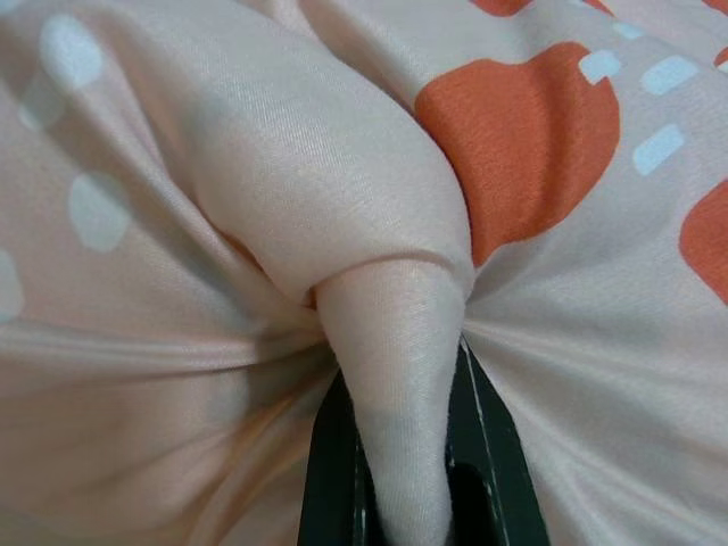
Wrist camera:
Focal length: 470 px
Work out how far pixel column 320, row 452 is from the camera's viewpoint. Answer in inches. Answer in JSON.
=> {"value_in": 3}
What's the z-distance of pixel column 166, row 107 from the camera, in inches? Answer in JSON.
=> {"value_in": 3}
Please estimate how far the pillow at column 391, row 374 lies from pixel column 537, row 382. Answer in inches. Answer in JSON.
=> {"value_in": 2}
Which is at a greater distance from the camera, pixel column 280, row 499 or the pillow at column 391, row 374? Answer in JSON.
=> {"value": "pixel column 280, row 499"}
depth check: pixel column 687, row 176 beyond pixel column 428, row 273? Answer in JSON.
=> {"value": true}
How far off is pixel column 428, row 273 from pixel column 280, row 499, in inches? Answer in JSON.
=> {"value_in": 2}
